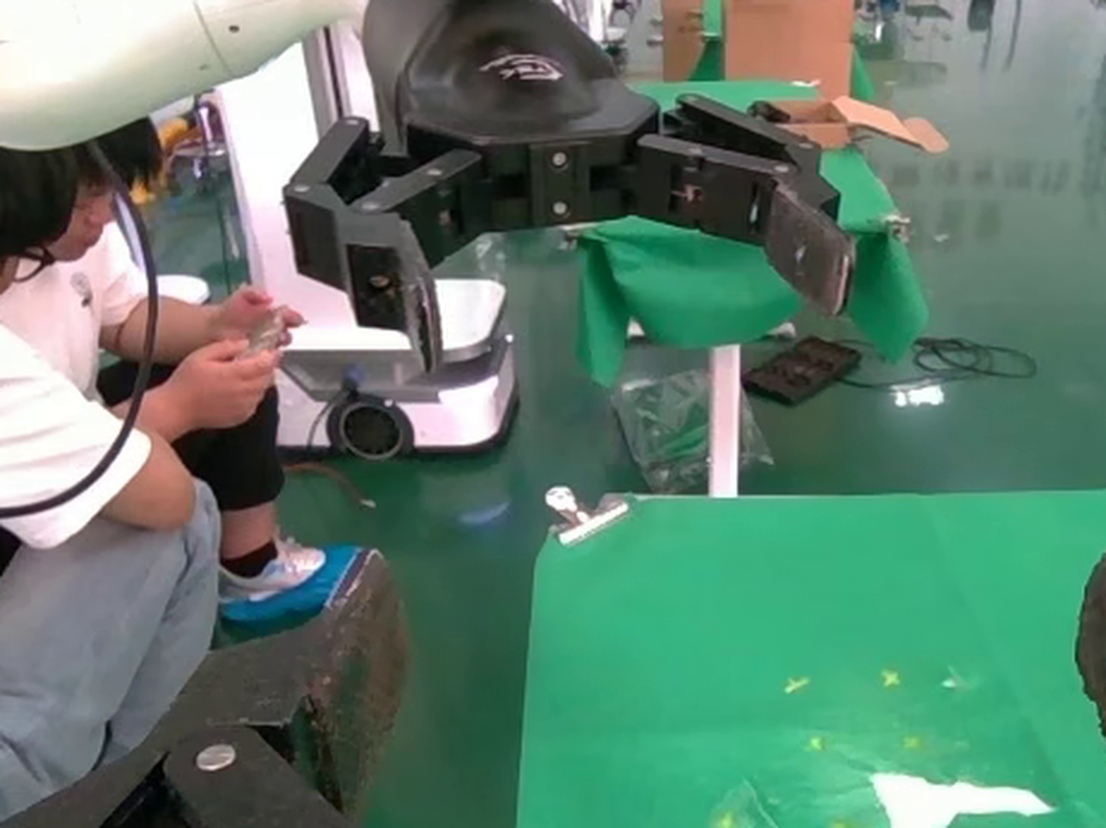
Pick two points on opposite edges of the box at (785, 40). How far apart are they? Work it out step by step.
Real span ≈ 31.3 cm
Edge pixels: (726, 40), (851, 40)
Span in the image = 851 − 726 = 125 px
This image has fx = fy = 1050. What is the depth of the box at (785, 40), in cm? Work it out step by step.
Depth = focal length × real span / span in the image = 1050 × 31.3 / 125 = 262.9 cm
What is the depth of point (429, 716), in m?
1.678
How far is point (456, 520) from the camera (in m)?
2.148
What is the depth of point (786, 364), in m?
2.530
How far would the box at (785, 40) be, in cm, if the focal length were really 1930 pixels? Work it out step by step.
Depth = focal length × real span / span in the image = 1930 × 31.3 / 125 = 483.3 cm
